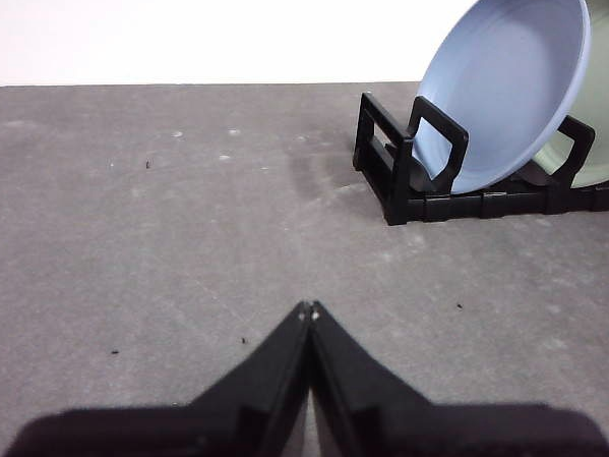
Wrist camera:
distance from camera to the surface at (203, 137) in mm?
Depth: 522 mm.
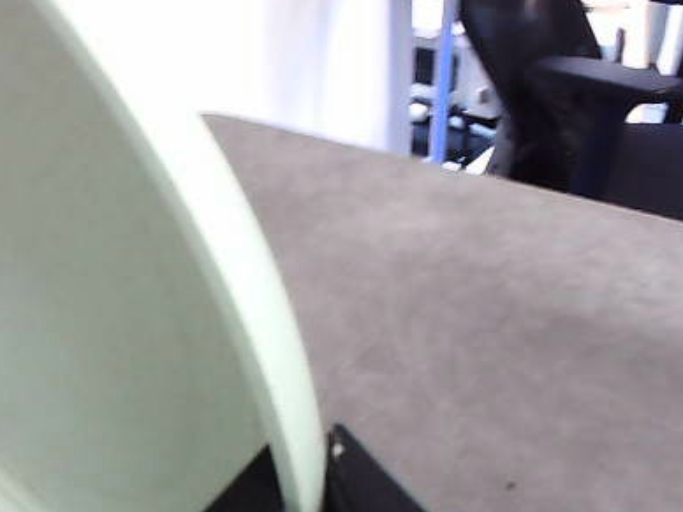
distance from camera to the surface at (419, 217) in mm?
Depth: 745 mm.
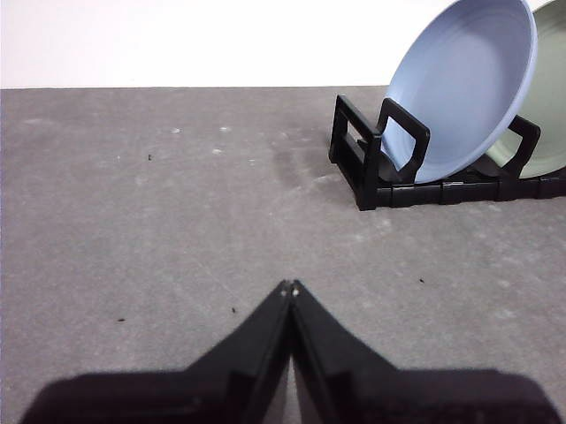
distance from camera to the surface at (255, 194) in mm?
Depth: 404 mm.
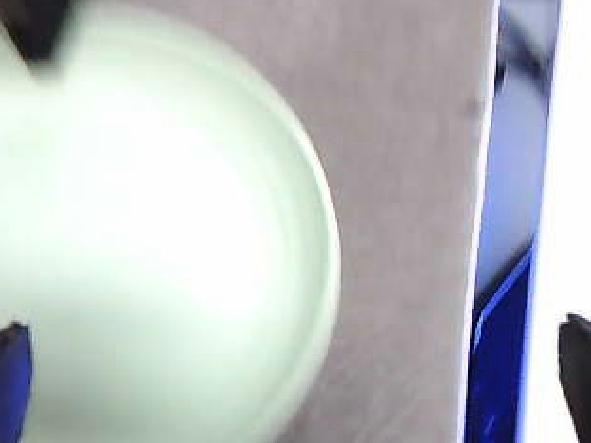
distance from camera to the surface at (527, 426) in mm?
Depth: 361 mm.
